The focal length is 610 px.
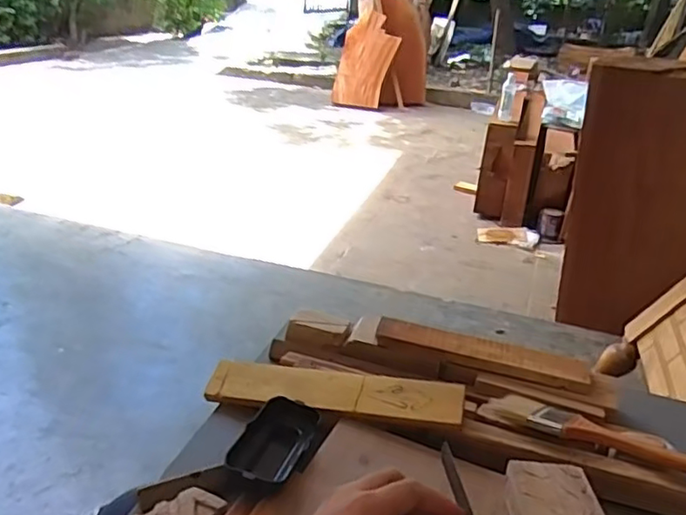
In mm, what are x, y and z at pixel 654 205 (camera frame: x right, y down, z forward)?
(819, -136, 1612)

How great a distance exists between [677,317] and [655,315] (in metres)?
0.077

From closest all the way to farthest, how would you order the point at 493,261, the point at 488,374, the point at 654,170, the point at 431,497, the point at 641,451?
the point at 431,497
the point at 641,451
the point at 488,374
the point at 654,170
the point at 493,261

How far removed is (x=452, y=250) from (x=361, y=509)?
2.413 meters

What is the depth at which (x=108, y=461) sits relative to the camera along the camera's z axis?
3.976ft

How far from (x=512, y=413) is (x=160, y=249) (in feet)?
5.432

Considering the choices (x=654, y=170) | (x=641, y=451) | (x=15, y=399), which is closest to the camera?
(x=641, y=451)

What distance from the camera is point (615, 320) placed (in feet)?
5.733

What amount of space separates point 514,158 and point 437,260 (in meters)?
0.643

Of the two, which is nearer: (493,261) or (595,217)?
(595,217)

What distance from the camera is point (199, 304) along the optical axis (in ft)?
5.850

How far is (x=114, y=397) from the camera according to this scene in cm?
137.8

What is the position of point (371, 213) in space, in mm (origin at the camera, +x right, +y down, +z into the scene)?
(138, -214, 2983)

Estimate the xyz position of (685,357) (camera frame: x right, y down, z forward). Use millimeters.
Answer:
(675, 196, 1207)

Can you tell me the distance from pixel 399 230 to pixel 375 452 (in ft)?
7.690

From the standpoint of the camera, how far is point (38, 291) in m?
1.772

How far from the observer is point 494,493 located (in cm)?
49.3

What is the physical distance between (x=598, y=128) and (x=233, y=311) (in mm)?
1110

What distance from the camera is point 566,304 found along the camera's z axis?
1.873 m

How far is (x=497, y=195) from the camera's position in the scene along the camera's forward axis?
9.487 ft

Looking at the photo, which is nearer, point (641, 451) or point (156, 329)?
point (641, 451)

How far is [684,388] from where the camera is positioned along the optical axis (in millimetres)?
1163

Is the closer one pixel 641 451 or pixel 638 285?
pixel 641 451
